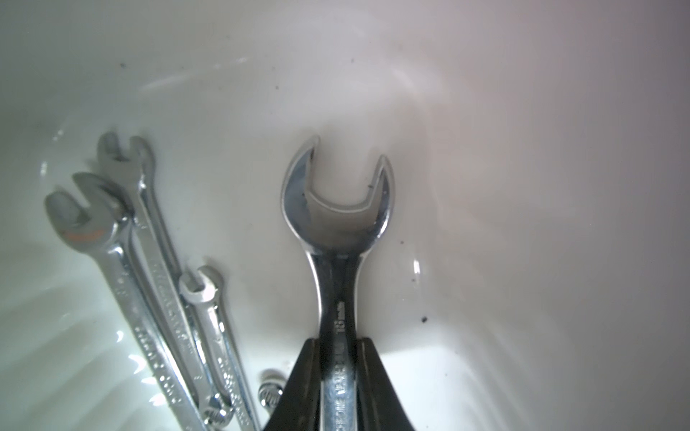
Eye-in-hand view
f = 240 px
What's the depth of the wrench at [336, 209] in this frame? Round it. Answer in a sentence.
The wrench at [336, 209] sits 8 centimetres from the camera.
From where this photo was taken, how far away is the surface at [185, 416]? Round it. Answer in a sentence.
In camera coordinates, the surface at [185, 416] has a depth of 11 centimetres.
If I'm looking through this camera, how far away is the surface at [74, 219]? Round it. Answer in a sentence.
The surface at [74, 219] is at a depth of 8 centimetres.
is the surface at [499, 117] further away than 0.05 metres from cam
Yes
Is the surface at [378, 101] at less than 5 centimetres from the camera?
No
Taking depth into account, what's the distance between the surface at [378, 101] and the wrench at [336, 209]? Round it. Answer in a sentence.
The Euclidean distance from the surface at [378, 101] to the wrench at [336, 209] measures 3 centimetres.
